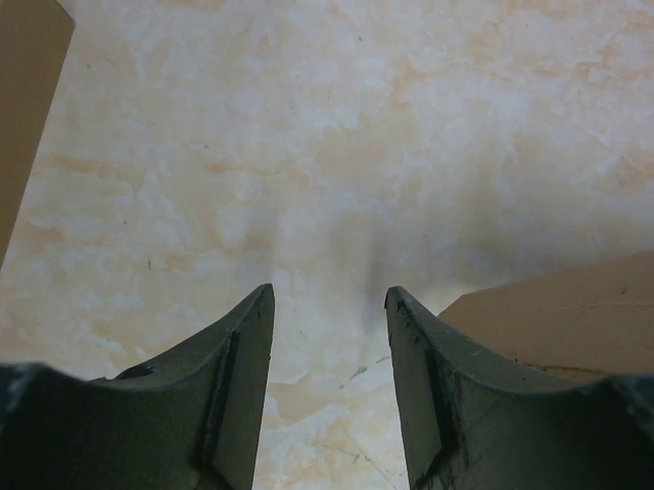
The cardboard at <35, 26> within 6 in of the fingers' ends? No
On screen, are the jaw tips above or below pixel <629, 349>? Above
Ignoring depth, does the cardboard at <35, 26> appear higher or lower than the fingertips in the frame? Higher
